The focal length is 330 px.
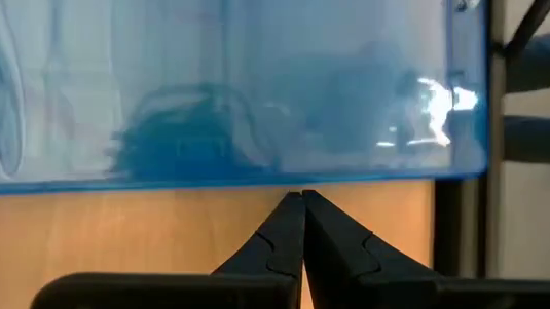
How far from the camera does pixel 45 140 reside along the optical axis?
0.295 feet

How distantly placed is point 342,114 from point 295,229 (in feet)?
0.175

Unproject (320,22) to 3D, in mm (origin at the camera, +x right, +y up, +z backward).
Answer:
(15, 45, -113)

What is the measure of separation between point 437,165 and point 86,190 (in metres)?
0.120

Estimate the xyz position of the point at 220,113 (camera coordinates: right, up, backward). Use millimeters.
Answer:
(-17, 13, -105)

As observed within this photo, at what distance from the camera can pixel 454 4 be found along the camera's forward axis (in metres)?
0.125

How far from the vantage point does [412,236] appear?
13.0 cm

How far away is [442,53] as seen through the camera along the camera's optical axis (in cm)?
12.5

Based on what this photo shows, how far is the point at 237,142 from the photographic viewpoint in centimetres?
10.7

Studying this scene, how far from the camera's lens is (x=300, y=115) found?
112 millimetres

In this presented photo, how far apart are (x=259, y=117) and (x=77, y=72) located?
55mm

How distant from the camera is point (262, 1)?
0.107 m

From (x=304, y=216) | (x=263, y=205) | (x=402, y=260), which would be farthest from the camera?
(x=263, y=205)

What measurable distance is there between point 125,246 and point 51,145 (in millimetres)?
36

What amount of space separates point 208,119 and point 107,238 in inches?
1.84

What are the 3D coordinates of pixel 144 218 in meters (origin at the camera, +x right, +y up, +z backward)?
(-0.040, -0.019, -0.099)

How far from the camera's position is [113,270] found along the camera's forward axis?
100mm

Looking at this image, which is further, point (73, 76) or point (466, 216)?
point (466, 216)

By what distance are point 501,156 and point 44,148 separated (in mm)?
160

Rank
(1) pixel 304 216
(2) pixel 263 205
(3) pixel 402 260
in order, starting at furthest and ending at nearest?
(2) pixel 263 205
(1) pixel 304 216
(3) pixel 402 260

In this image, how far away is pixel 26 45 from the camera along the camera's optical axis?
0.285 feet

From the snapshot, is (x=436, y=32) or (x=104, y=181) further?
(x=436, y=32)

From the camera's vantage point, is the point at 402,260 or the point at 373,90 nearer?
the point at 402,260
